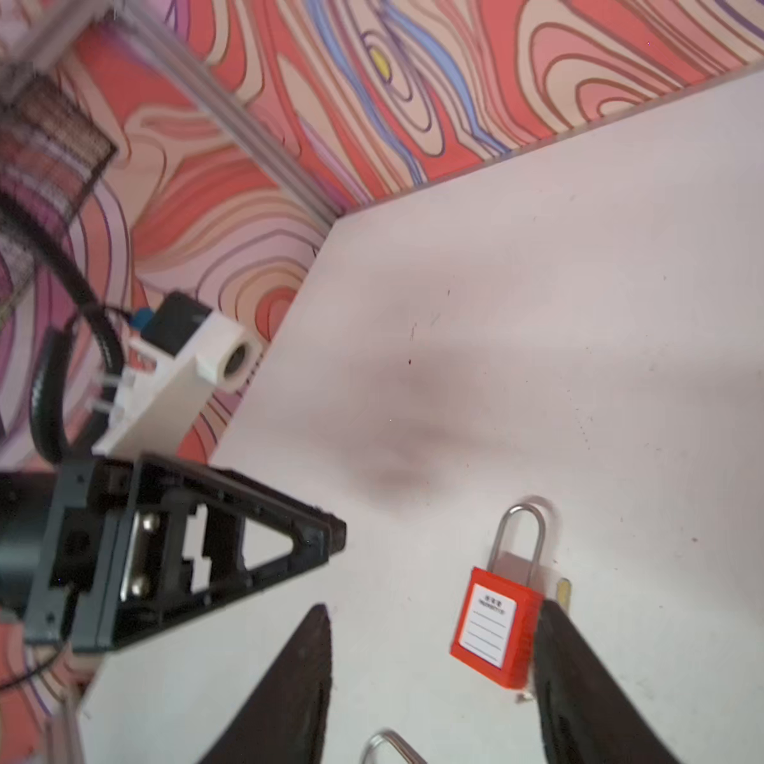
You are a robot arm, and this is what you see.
What advance is still needed to bring the fingertips level with the orange plastic padlock at 498,619?
[a] 40 millimetres
[b] 87 millimetres
b
The orange plastic padlock at 498,619 sits on which side of the fingers, left or right?
[a] right
[b] left
a
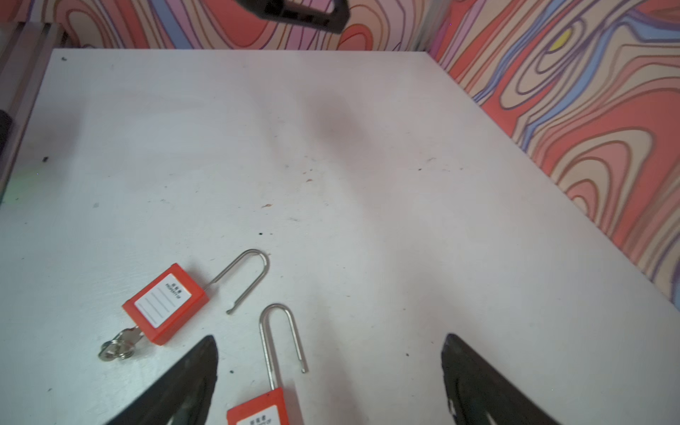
What advance is still needed to bring the fingertips level with the orange plastic padlock at 263,411?
[a] 29 millimetres
[b] 60 millimetres
a
The orange plastic padlock at 263,411 sits on which side of the fingers, left or right?
[a] left
[b] right
a
